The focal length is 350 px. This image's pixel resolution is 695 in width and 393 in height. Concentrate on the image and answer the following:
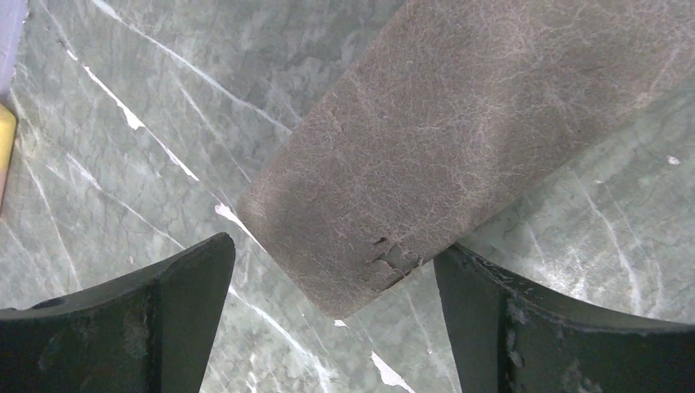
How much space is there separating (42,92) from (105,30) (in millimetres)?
70

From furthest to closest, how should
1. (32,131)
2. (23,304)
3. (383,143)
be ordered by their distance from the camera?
(23,304) > (32,131) > (383,143)

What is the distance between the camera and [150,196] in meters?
0.21

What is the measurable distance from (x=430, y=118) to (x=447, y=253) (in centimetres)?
5.0

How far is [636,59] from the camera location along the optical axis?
0.09m

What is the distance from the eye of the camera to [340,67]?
5.80 inches

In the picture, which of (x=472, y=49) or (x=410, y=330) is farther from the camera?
(x=410, y=330)

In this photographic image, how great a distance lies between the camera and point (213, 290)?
12.6 cm

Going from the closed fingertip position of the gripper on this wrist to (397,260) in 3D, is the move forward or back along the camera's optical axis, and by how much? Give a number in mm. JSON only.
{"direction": "back", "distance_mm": 26}

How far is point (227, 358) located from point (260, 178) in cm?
14.5

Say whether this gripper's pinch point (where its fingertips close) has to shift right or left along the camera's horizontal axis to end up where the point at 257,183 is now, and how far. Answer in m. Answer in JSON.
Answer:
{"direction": "left", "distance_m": 0.028}

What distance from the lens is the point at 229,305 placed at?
20.8 centimetres

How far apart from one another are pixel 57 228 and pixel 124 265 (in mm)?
63

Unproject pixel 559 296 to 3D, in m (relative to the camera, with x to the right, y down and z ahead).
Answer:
(0.051, 0.023, 0.084)

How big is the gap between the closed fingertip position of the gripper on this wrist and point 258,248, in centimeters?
5.7

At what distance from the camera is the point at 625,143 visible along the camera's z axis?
0.394 ft

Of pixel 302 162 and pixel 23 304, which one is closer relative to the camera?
pixel 302 162

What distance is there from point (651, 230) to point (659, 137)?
0.107 ft

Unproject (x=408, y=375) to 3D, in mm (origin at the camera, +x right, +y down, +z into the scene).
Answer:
(31, 89, 177)

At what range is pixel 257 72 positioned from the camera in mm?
161

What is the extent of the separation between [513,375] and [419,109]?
0.242ft

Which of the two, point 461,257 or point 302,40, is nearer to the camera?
point 461,257

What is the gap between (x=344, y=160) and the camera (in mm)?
119

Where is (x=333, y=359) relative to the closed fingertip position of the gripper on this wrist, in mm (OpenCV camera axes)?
(-1, 69, 42)

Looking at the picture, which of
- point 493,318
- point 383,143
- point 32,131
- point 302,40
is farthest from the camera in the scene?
point 32,131

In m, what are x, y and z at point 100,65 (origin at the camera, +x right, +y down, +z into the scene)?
(-0.136, -0.073, 0.193)

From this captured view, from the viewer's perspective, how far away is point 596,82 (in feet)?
0.29
